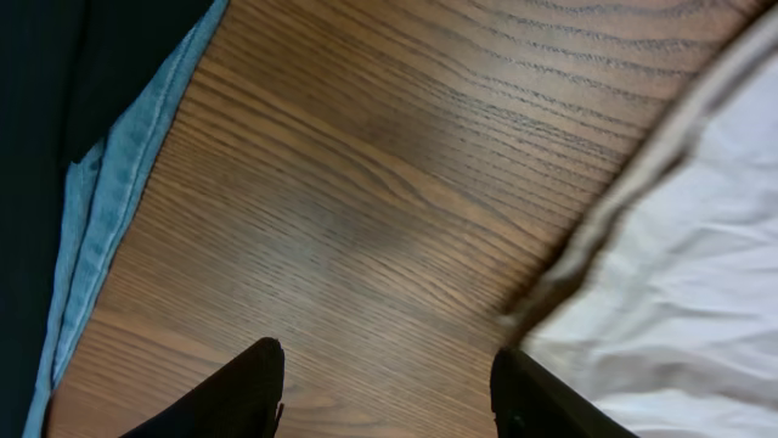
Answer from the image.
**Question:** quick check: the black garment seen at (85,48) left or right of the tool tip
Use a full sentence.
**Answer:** Measured against the claw, the black garment seen at (85,48) lies left.

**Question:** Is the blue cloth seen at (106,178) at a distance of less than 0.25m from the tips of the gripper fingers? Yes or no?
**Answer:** Yes

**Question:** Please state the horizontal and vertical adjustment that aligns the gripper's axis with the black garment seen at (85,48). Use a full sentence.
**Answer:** Aligning the claw with the black garment seen at (85,48) in the tool frame takes 0.130m left and 0.065m up.

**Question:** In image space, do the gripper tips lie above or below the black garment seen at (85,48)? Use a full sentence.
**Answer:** The gripper tips appear below the black garment seen at (85,48) in the photo.

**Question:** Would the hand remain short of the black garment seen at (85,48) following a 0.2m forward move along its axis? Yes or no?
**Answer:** No

